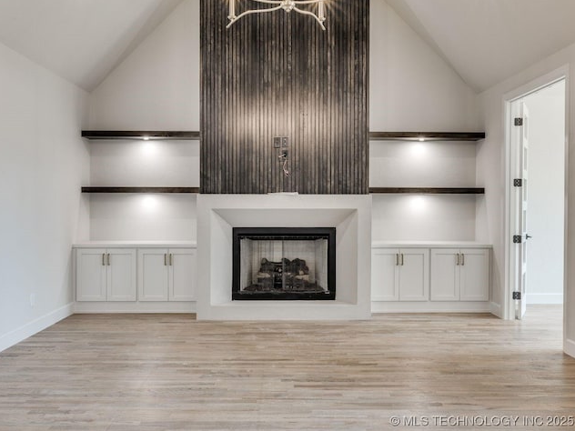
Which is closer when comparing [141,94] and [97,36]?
[97,36]

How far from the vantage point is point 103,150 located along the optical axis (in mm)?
5849

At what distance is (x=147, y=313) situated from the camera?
5.46 m

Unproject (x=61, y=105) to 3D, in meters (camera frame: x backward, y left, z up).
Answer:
(-5.07, 2.46, 1.19)

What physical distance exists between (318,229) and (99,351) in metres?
2.70

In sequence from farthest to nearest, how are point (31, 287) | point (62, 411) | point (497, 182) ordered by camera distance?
point (497, 182) → point (31, 287) → point (62, 411)

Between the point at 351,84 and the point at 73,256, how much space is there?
3.82m

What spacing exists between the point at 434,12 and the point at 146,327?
4.51 meters

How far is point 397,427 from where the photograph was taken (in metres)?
2.67

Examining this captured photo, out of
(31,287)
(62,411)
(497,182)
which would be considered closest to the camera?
(62,411)

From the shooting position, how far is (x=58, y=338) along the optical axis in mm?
4427

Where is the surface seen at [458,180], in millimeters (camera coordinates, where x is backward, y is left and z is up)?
(-5965, -2173, 446)

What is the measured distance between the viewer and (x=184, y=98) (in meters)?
5.79

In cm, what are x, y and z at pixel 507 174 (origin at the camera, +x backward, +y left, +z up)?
(-524, -246, 46)

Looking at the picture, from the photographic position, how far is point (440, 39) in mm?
5394

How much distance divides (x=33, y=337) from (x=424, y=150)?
15.9 feet

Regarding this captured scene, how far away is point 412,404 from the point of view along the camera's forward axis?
9.77ft

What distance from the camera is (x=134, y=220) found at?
587cm

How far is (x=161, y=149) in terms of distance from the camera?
19.1 feet

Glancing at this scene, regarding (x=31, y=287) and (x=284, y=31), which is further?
(x=284, y=31)

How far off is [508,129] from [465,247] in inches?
56.1

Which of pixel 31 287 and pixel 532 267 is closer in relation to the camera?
pixel 31 287

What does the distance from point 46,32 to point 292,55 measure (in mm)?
2583
